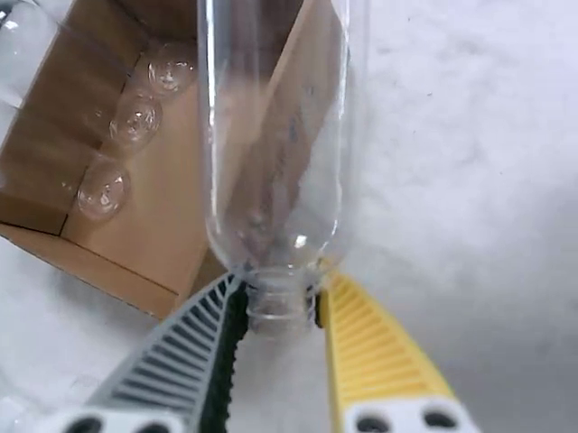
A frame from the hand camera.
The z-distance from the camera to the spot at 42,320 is 27 centimetres.
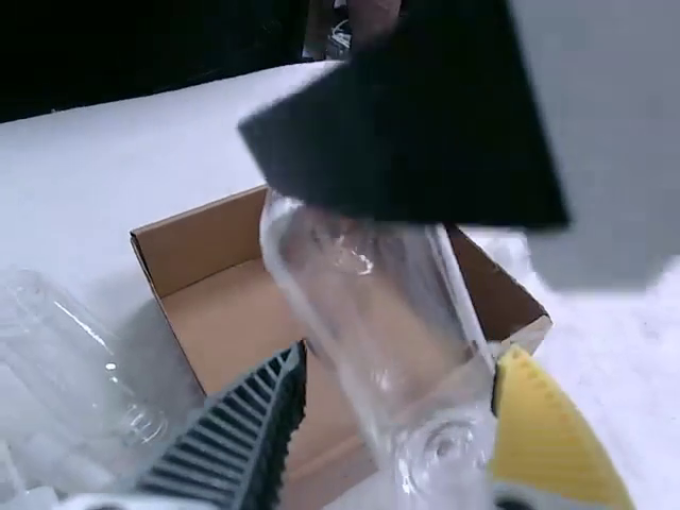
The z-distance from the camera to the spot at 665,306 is 31 centimetres.
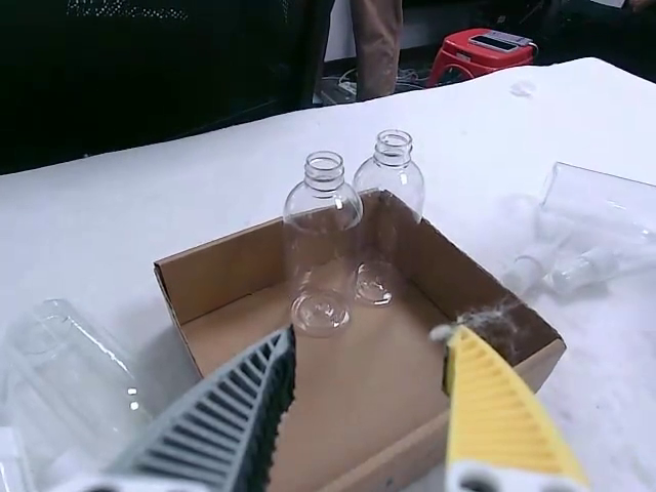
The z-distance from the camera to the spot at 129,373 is 27 centimetres.
